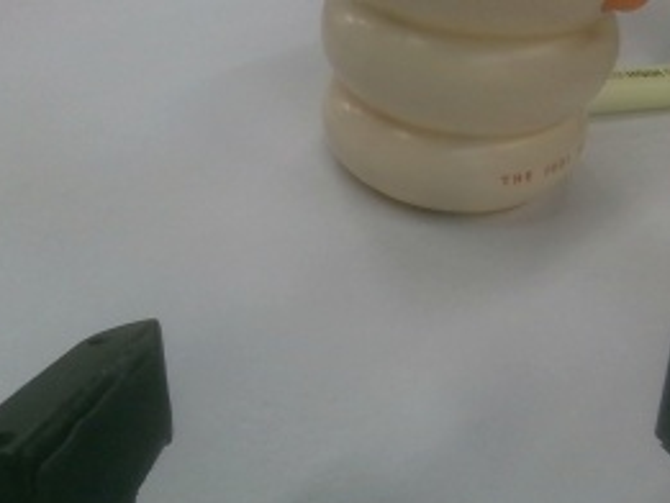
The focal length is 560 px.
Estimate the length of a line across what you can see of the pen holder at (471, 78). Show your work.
Real size: about 9.0 cm
Opposite edges: (324, 106), (584, 106)
Size in the image = 584 - 324 = 260 px
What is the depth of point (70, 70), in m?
0.267
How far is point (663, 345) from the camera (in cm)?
17.3
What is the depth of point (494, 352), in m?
0.169
